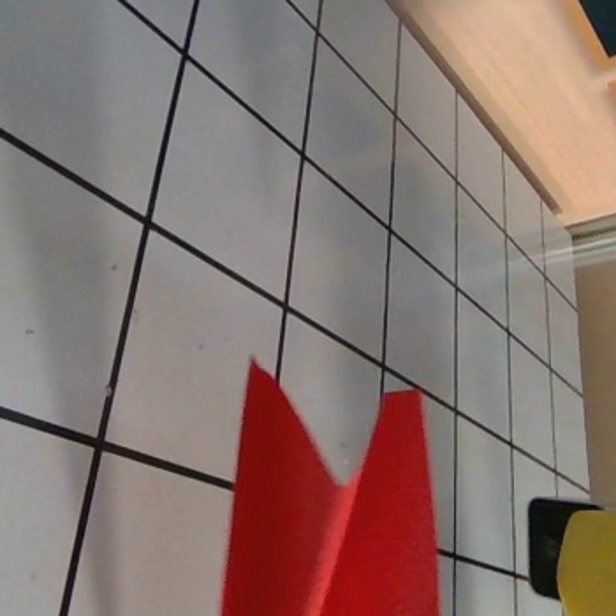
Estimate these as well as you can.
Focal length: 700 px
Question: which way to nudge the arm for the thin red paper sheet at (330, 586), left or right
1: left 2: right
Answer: 2

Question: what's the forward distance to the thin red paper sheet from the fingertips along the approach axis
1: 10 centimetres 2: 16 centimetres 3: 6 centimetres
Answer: 1

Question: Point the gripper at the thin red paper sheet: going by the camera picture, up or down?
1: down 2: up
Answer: 1

